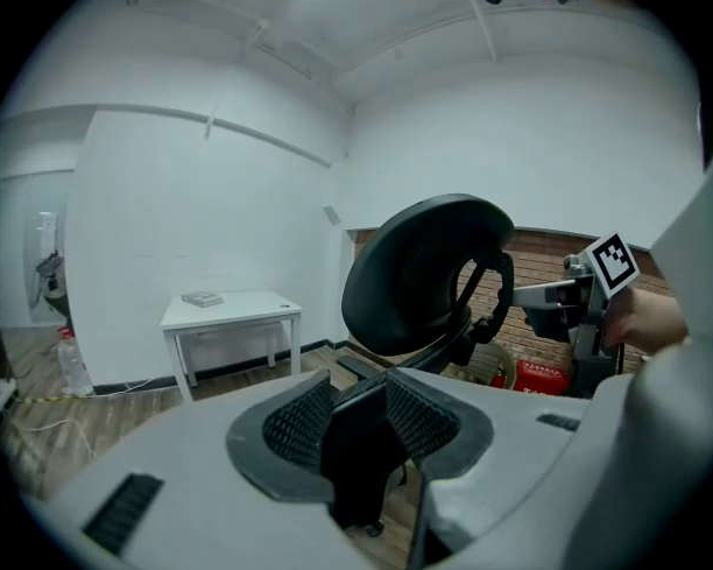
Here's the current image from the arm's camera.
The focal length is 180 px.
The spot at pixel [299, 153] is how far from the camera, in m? 1.469 meters.
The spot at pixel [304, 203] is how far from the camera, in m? 1.639 meters.
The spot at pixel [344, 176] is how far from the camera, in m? 1.854 meters.
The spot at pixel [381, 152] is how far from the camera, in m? 1.520 meters.
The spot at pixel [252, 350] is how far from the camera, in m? 1.488 meters.
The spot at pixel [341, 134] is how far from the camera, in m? 1.701 meters.
